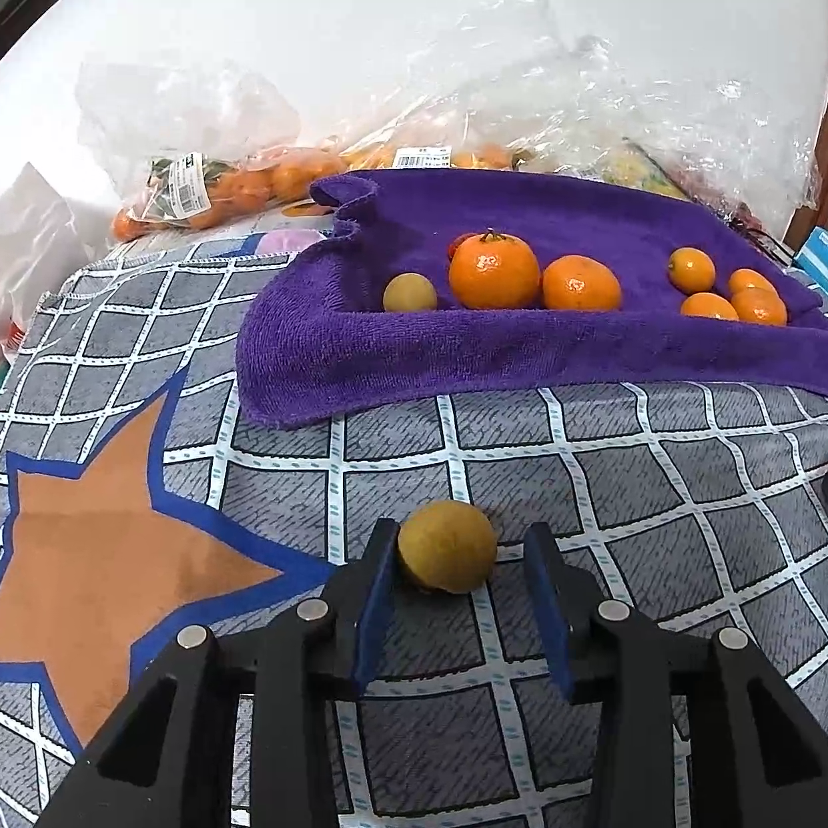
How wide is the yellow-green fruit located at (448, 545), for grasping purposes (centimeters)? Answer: approx. 2.6 centimeters
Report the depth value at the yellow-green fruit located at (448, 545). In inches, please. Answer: approx. 4.1 inches
